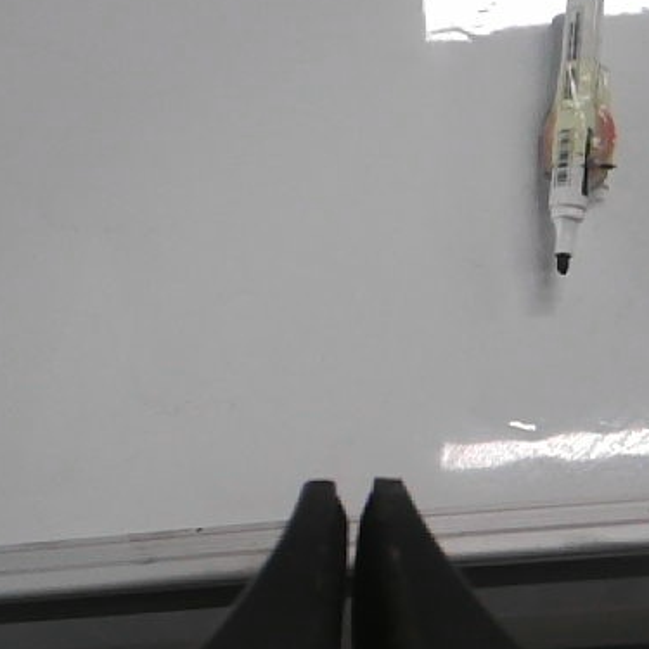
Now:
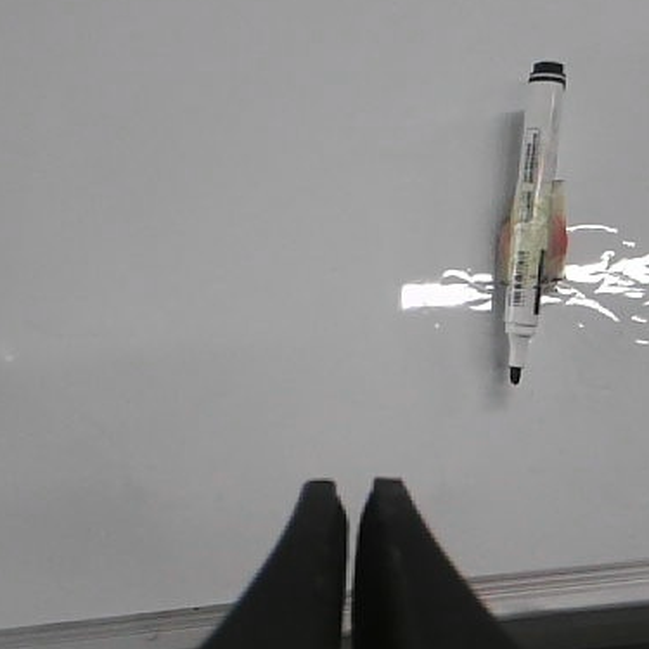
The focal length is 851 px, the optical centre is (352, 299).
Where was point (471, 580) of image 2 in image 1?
[516, 505]
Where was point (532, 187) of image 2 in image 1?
[576, 64]
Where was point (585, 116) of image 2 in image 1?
[628, 22]
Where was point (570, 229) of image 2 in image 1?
[617, 125]
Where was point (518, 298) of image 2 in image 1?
[563, 177]
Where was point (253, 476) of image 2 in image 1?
[270, 382]
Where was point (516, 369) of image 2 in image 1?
[564, 256]
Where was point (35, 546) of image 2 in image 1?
[25, 452]
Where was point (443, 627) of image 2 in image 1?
on the gripper
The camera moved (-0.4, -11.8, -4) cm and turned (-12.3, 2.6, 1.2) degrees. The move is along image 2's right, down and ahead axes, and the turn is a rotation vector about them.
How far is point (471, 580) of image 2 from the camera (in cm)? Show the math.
Same point in image 1: (516, 505)
Lens distortion: small
Corrected for the turn = (516, 505) rotated by (12.3, -2.6, -1.2) degrees = (474, 315)
Parallax in y = 315 - 580 = -265 px
Pixels from centre = 315 - 299 = 16 px
Depth = (focal length * move down - pixels from centre * move ahead) / parallax = (851 * (-11.8) - 16 * (-4)) / (-265) = (-10041.8 - (-64)) / (-265) = -9977.8 / (-265) = 37.7 cm
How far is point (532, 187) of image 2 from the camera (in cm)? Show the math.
Same point in image 1: (576, 64)
Lens distortion: small
Corrected for the turn = (576, 64) rotated by (12.3, -2.6, -1.2) degrees = (546, -149)
Parallax in y = -149 - 187 = -336 px
Pixels from centre = -149 - 299 = -448 px
Depth = (focal length * move down - pixels from centre * move ahead) / parallax = (851 * (-11.8) - (-448) * (-4)) / (-336) = (-10041.8 - 1792) / (-336) = -11833.8 / (-336) = 35.2 cm
